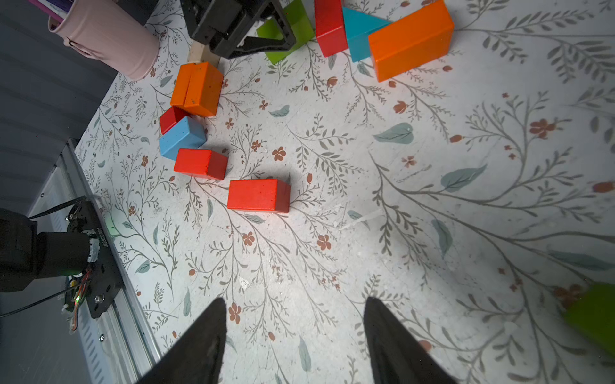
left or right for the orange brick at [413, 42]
Right
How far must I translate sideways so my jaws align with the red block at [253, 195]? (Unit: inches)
Left: 1.8 in
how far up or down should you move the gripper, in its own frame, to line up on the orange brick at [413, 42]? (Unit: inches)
Up: 4.3 in
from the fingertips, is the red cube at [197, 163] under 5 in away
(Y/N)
N
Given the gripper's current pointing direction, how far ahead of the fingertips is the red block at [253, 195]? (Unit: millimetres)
127 mm
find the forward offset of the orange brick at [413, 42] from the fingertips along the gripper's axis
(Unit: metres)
0.146 m
